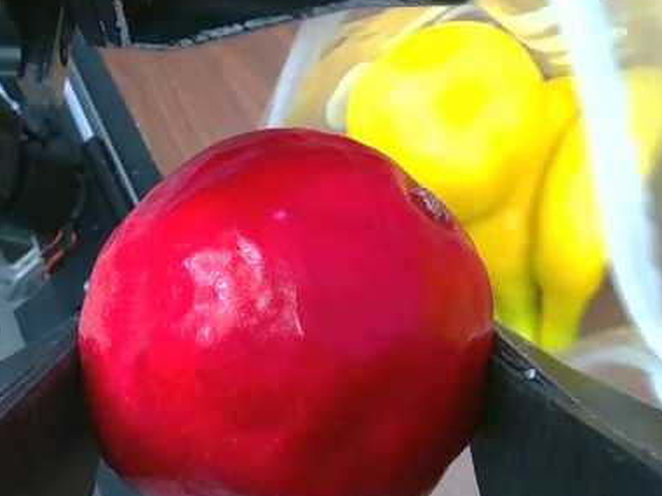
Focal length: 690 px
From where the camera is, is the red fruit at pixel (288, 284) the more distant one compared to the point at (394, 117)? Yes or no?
No.
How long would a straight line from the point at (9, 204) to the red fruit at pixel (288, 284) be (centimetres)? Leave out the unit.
40.3
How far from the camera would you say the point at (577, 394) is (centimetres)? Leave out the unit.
9.8
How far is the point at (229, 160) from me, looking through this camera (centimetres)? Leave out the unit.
10.7
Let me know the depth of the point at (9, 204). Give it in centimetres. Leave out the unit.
44.0
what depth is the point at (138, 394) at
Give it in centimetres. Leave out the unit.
9.8
